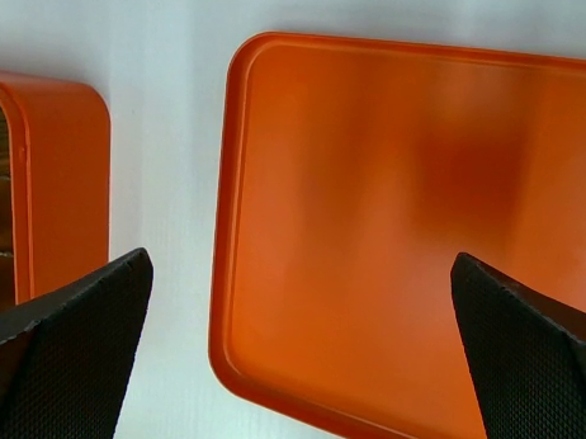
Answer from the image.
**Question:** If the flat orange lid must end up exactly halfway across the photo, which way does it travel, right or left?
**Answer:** Left.

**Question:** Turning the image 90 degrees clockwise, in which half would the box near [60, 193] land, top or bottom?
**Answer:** Top.

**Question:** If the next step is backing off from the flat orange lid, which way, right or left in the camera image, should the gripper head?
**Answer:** Left.

